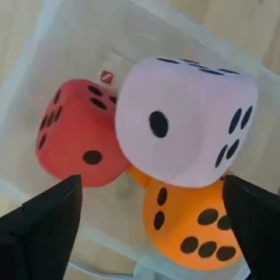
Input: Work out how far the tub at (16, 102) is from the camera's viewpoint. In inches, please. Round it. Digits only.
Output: 13
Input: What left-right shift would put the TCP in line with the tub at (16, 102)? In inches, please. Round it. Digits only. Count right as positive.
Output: -6
